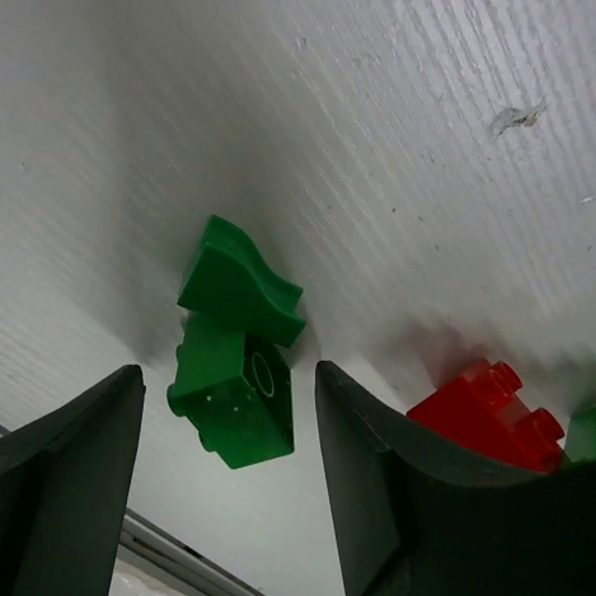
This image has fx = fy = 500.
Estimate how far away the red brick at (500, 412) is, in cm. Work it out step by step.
Actual size ~ 3.3 cm
Endpoints: (442, 385), (559, 440)
Size in pixels = sqrt((559 - 442)**2 + (440 - 385)**2) = 129 px
Distance = focal length * actual size / size in pixels = 500 * 3.3 / 129 = 12.8 cm
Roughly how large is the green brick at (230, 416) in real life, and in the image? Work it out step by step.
Actual size ~ 3.9 cm
Endpoints: (225, 325), (233, 467)
Size in pixels = sqrt((233 - 225)**2 + (467 - 325)**2) = 142 px
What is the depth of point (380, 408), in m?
0.104
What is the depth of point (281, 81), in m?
0.108
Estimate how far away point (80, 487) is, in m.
0.093
